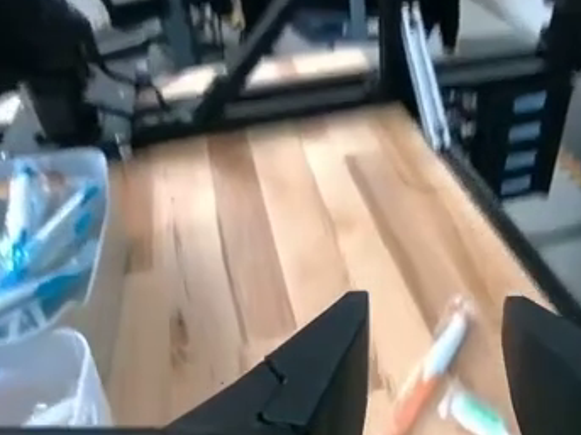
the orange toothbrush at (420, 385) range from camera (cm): 35
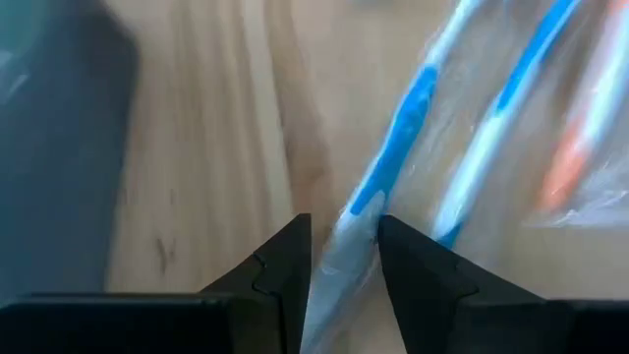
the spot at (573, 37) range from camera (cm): 12
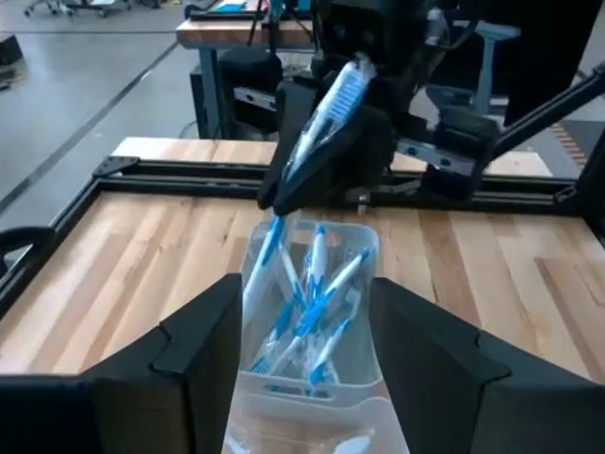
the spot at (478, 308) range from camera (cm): 48
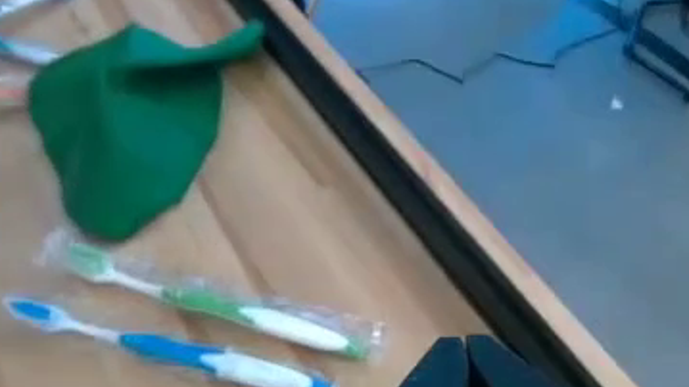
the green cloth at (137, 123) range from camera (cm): 40
